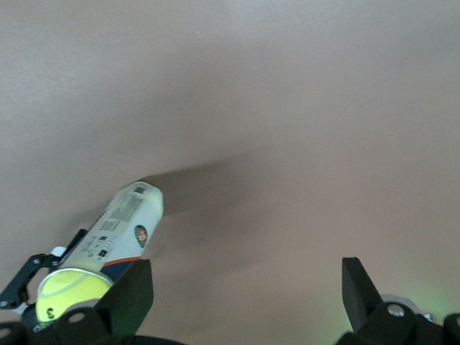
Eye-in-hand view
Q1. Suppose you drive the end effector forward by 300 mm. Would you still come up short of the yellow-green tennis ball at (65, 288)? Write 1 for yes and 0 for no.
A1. 0

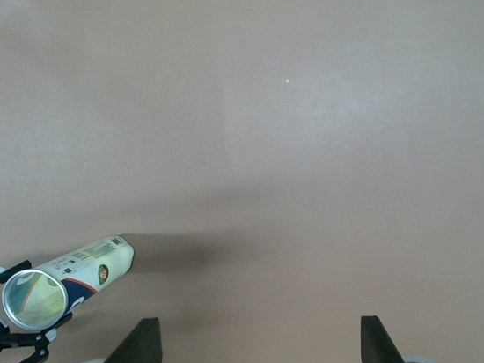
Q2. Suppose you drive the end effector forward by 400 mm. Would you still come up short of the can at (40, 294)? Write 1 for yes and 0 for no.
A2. 0

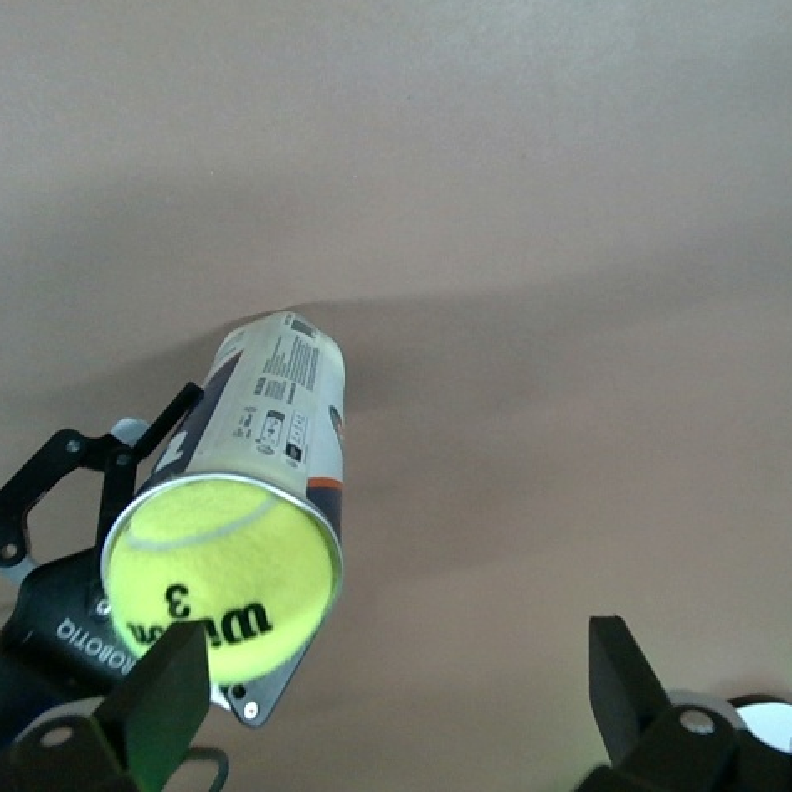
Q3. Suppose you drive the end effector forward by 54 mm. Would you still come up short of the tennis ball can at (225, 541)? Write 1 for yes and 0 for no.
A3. 0

